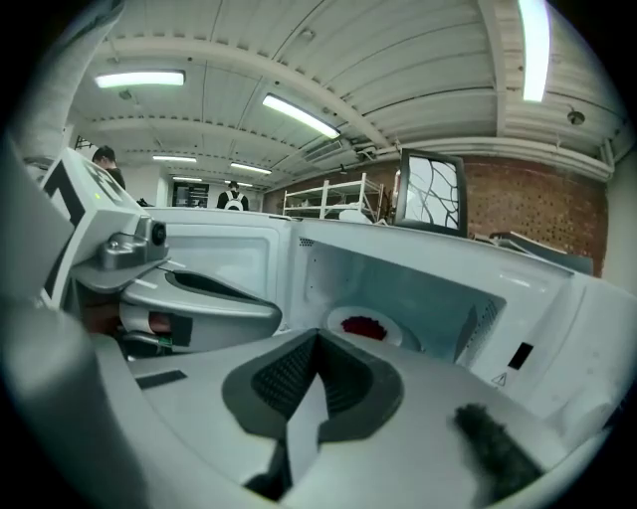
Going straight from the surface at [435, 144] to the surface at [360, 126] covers one hundred twenty-two centimetres.
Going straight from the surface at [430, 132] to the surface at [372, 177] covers one hundred forty-seven centimetres.
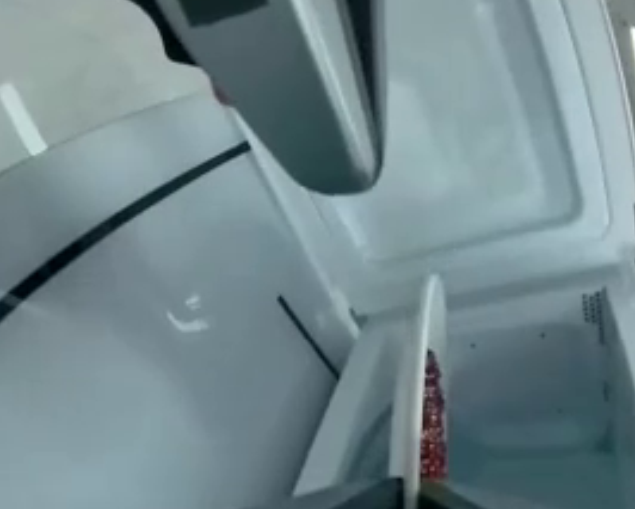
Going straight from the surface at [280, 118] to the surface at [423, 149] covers fourteen centimetres.
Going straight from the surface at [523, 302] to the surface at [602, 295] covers six centimetres.
